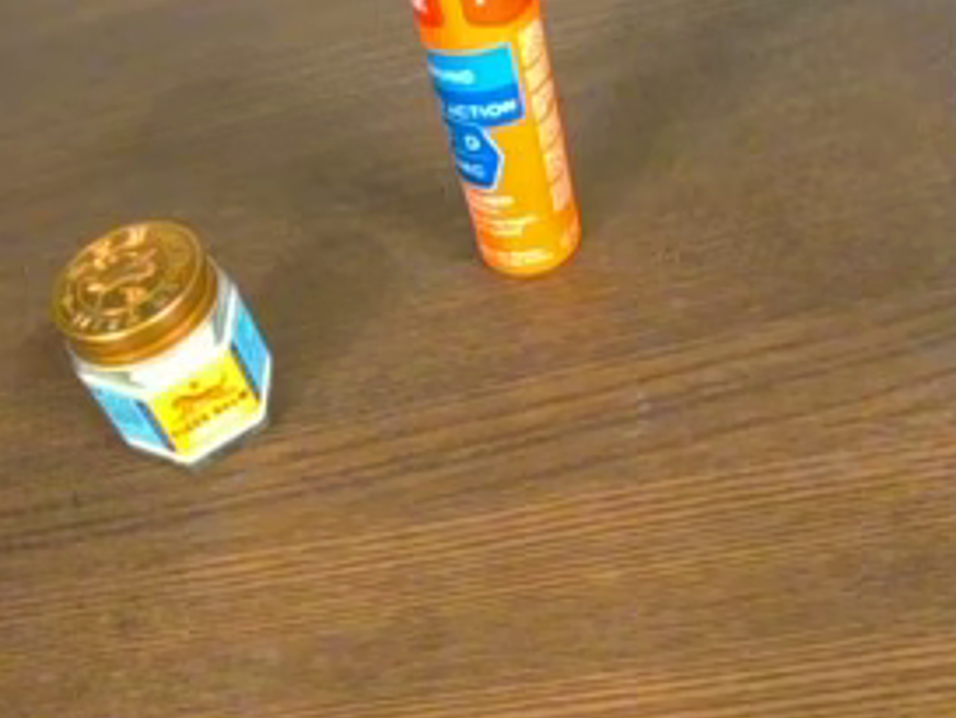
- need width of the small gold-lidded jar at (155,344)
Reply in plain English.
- From the image, the width of the small gold-lidded jar at (155,344) is estimated at 1.7 inches.
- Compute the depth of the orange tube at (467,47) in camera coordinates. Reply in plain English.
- The camera sees the orange tube at (467,47) at a depth of 10.0 inches.
